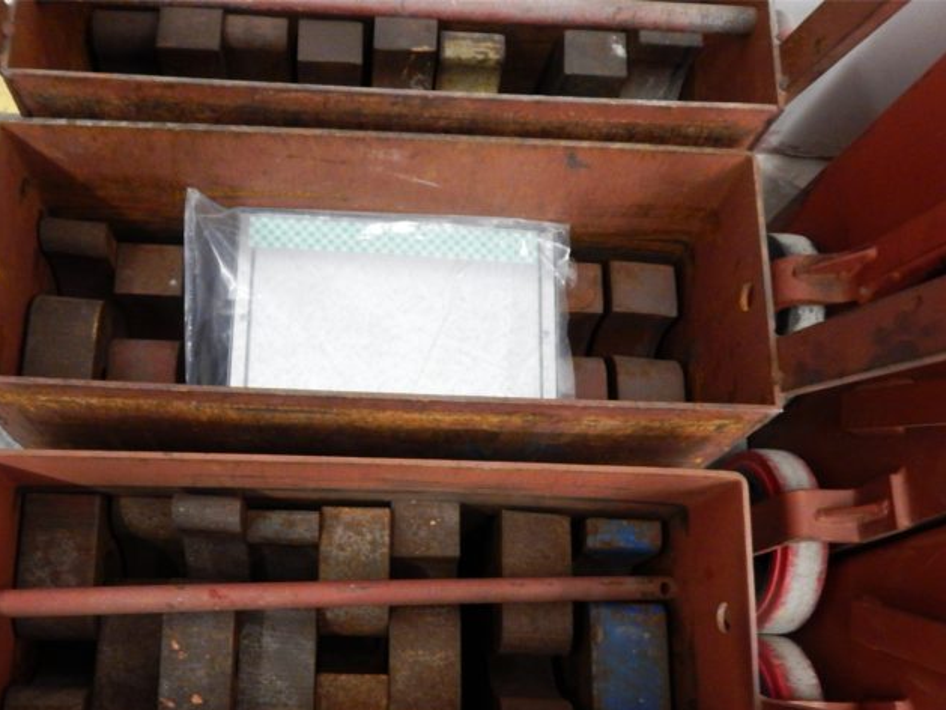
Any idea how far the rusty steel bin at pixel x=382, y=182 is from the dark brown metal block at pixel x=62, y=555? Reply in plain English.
The distance of the rusty steel bin at pixel x=382, y=182 from the dark brown metal block at pixel x=62, y=555 is about 47.3 cm.
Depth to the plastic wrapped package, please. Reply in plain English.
From where the picture was taken, the plastic wrapped package is about 96.3 cm away.
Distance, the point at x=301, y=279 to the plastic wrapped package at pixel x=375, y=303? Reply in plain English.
From the point at x=301, y=279 to the plastic wrapped package at pixel x=375, y=303 it is 7.9 cm.
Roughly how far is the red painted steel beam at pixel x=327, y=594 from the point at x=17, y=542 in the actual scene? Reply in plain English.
Measured in 3D, the distance from the red painted steel beam at pixel x=327, y=594 to the point at x=17, y=542 is 29.6 cm.
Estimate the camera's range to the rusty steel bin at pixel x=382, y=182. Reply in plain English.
Relative to the camera, the rusty steel bin at pixel x=382, y=182 sits at a depth of 94.1 cm.
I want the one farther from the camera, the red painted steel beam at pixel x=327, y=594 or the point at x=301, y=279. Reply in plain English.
Looking at the red painted steel beam at pixel x=327, y=594 and the point at x=301, y=279, the one further back is the point at x=301, y=279.
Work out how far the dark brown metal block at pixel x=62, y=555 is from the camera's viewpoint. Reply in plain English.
The depth of the dark brown metal block at pixel x=62, y=555 is 88.2 cm.
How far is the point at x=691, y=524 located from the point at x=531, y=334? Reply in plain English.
The distance separating the point at x=691, y=524 and the point at x=531, y=334 is roughly 23.9 cm.
